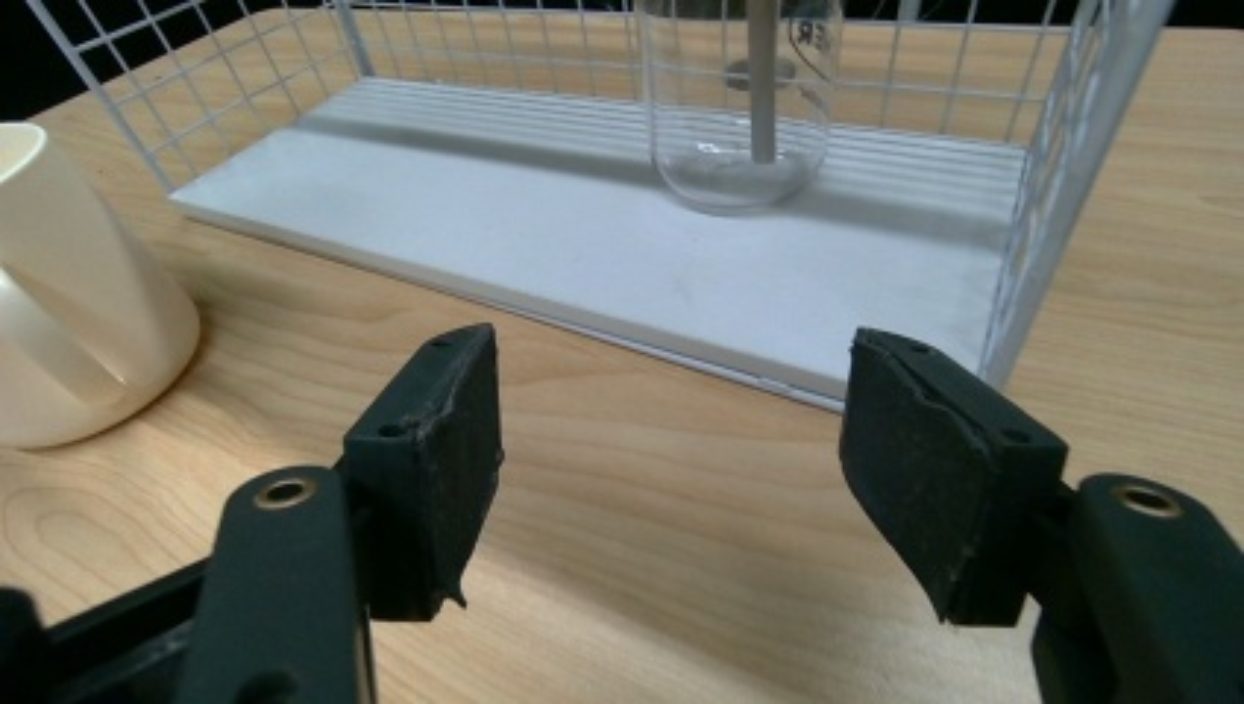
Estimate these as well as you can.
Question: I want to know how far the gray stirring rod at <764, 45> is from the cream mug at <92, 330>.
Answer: approx. 24.7 cm

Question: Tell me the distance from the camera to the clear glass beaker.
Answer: approx. 21.3 cm

